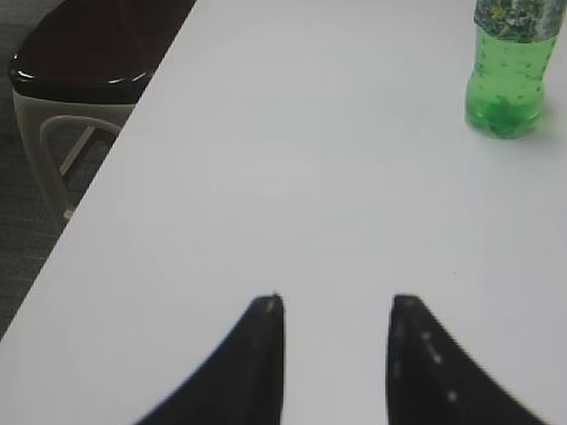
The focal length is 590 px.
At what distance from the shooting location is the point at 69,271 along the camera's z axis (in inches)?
16.65

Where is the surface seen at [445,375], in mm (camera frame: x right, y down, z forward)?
(23, 24, 86)

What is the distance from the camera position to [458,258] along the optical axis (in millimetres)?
394

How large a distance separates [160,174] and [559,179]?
0.30 m

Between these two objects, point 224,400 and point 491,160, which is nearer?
point 224,400

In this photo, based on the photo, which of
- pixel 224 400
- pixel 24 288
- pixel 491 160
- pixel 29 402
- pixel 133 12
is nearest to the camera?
pixel 224 400

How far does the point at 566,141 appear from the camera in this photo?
45.4 cm

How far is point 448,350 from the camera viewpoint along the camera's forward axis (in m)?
0.09

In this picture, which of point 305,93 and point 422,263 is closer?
point 422,263

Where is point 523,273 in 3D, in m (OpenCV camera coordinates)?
(0.157, 0.040, 0.382)

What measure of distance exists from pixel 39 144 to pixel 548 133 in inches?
32.00

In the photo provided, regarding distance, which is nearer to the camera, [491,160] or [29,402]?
[29,402]

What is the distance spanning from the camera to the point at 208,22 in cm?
61.4

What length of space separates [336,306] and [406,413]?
284mm

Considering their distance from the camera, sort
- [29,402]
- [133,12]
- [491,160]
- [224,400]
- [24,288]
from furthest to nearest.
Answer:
[24,288] > [133,12] > [491,160] > [29,402] > [224,400]

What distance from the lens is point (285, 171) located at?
0.46 meters

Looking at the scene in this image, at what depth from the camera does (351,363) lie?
35.6 centimetres

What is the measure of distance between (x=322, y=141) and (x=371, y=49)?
0.441 ft

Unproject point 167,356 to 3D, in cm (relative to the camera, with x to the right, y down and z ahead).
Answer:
(-7.0, 8.7, 37.3)

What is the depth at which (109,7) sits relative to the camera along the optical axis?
0.95 meters

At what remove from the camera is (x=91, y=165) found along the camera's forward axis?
1.48 meters

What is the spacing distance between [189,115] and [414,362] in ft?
1.48
